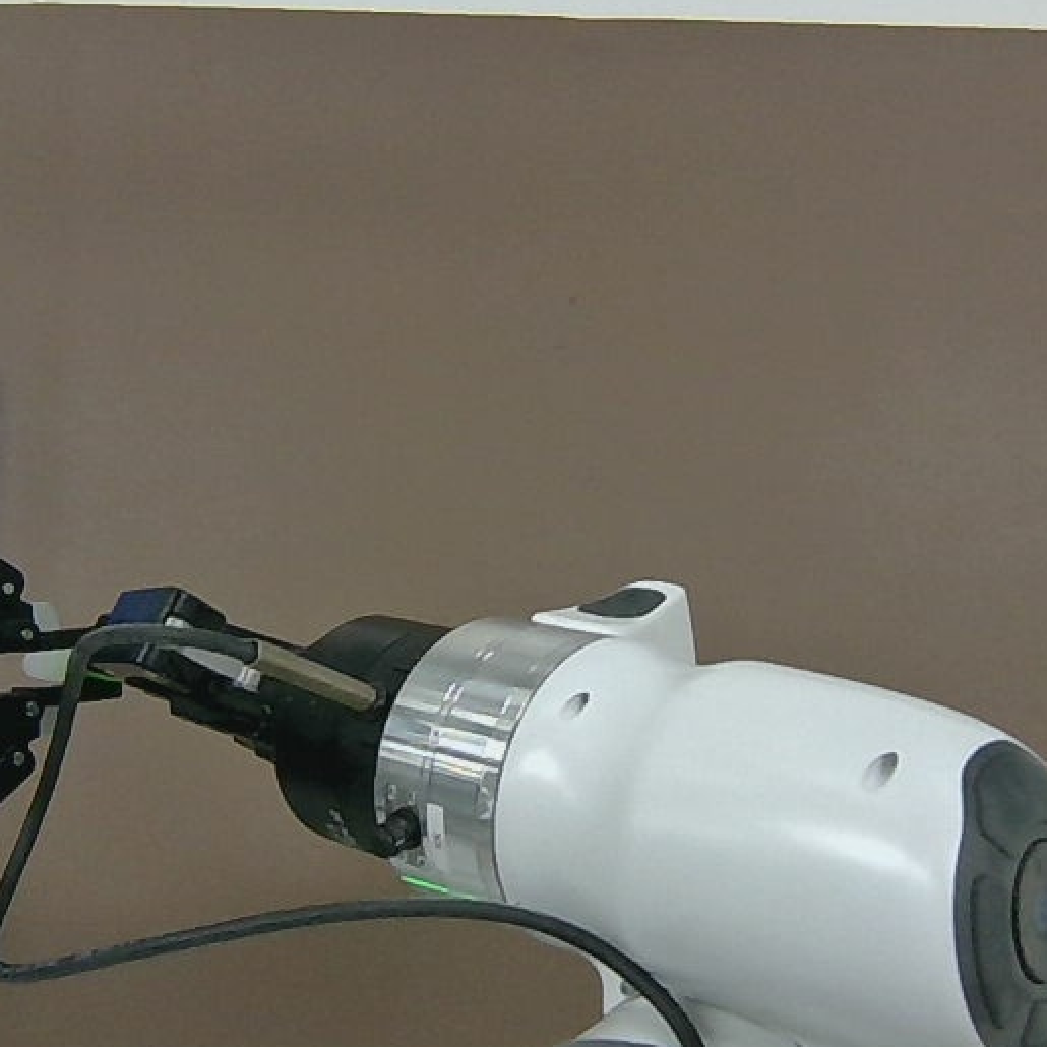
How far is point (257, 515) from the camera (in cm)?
88.4
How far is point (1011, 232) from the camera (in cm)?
91.9
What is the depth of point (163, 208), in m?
0.913
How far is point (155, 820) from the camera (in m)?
0.854
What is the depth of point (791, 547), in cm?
88.6
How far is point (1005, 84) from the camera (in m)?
0.932
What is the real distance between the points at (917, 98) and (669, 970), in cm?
74.3
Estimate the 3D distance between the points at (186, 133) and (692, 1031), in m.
0.758
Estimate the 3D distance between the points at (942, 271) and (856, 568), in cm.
20.9
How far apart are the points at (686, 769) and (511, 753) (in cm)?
5.4
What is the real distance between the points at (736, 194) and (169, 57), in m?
0.387
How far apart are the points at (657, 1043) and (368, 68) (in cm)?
75.1
